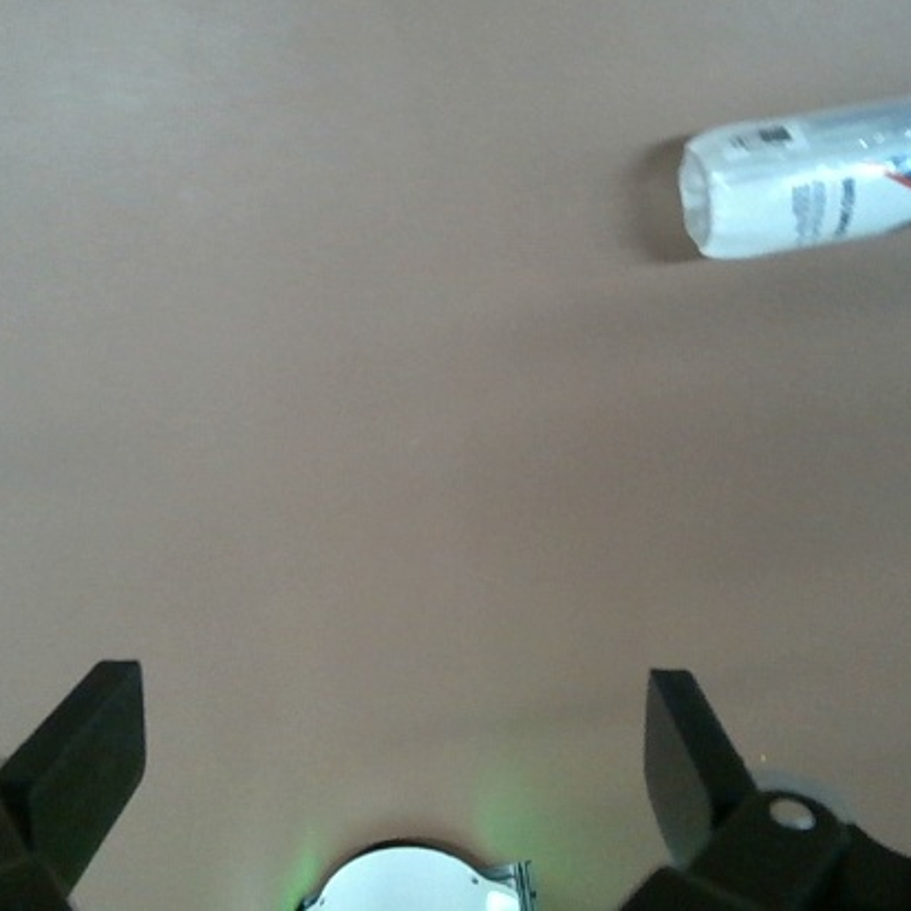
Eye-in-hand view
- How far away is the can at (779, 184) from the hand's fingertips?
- About 390mm
